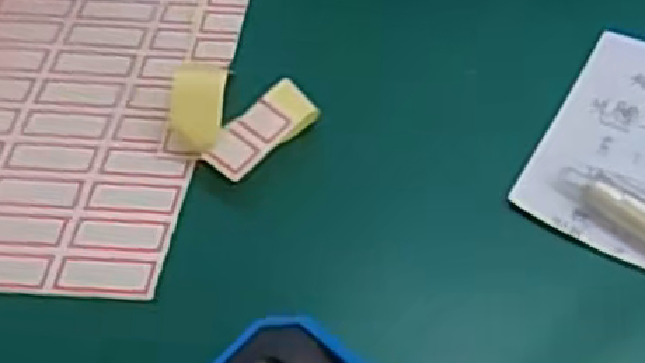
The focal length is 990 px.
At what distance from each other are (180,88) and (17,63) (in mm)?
84

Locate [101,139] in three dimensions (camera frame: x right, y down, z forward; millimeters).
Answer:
(-77, -15, 366)

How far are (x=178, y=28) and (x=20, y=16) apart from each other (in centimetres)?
6.4

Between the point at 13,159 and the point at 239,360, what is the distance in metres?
0.127

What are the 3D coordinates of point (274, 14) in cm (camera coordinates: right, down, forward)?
(-1.9, -6.7, 39.8)

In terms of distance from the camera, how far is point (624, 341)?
29.1 centimetres

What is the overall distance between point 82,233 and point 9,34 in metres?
0.106

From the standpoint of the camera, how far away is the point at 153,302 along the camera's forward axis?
1.062ft

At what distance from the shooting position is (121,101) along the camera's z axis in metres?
0.375

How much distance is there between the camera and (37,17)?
1.344 ft

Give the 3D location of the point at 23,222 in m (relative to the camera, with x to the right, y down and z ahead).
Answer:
(-0.098, 0.013, 0.348)

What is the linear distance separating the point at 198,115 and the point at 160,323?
2.80 inches

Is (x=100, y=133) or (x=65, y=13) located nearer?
(x=100, y=133)

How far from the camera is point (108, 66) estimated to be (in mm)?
387

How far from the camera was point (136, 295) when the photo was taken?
12.74 inches

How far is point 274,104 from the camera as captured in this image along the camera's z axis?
13.68 inches

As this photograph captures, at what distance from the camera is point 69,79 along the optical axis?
1.266ft

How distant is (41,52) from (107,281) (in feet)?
0.370

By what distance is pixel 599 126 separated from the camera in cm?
33.9
